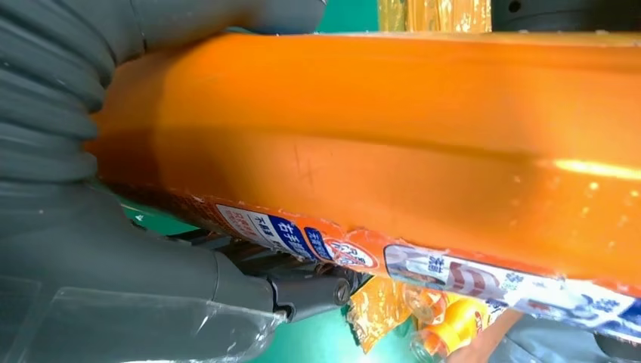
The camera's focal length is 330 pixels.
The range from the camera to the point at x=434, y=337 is 53.3 cm.
